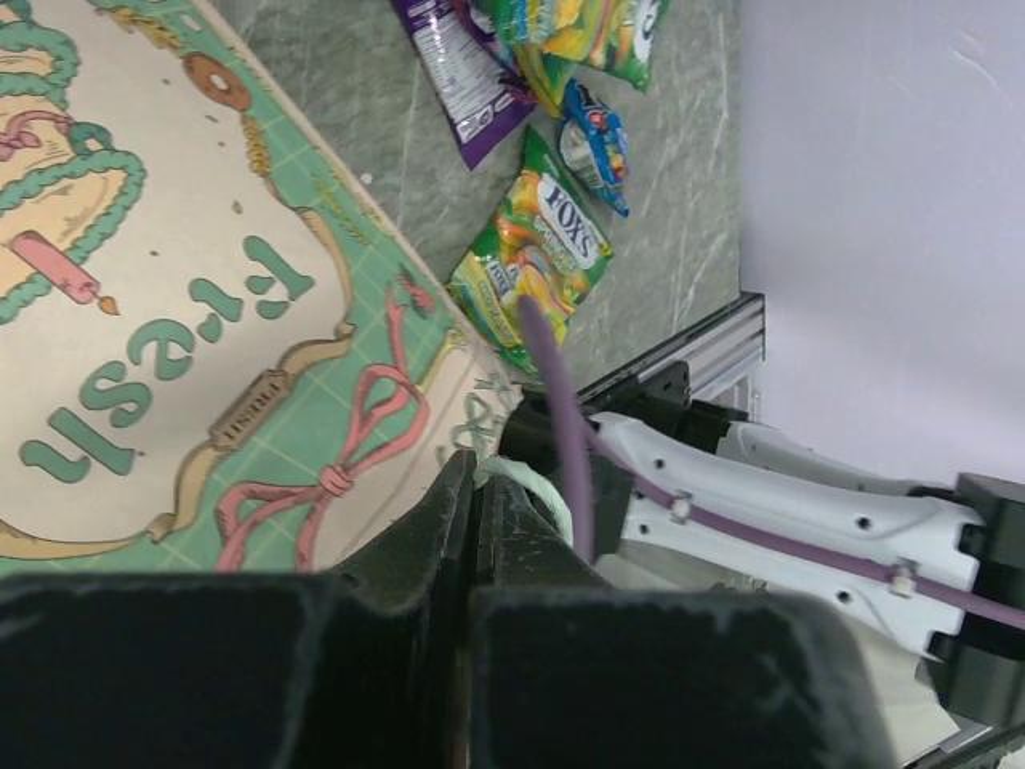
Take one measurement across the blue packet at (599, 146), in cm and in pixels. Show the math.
True size: about 5.3 cm
Endpoints: (559, 148), (626, 146)
Size in pixels = sqrt((626 - 559)^2 + (148 - 146)^2) = 67 px
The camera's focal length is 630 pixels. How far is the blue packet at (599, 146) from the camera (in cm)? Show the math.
Distance from the camera = focal length * true size / size in pixels = 630 * 5.3 / 67 = 49.8 cm
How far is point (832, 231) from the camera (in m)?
0.718
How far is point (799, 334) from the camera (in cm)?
79.8
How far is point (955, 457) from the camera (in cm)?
72.1
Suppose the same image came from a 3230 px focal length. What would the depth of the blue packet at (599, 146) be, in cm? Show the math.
Distance from the camera = focal length * true size / size in pixels = 3230 * 5.3 / 67 = 255.5 cm
